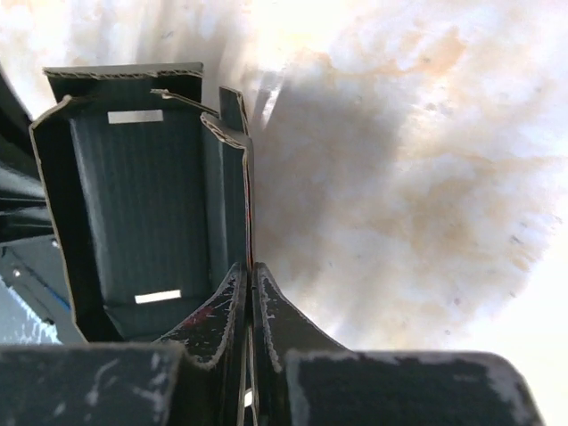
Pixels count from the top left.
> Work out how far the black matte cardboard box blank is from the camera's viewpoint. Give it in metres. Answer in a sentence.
The depth of the black matte cardboard box blank is 0.208 m.
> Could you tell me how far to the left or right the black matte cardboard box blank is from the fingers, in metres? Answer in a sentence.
The sideways correction needed to align the end effector with the black matte cardboard box blank is 0.059 m left.
